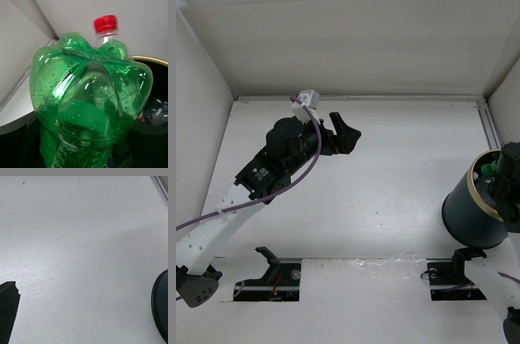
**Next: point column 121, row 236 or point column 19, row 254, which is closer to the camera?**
point column 19, row 254

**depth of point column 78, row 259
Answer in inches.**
22.8in

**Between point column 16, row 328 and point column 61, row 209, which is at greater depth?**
point column 61, row 209

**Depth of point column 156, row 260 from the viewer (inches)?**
26.7in

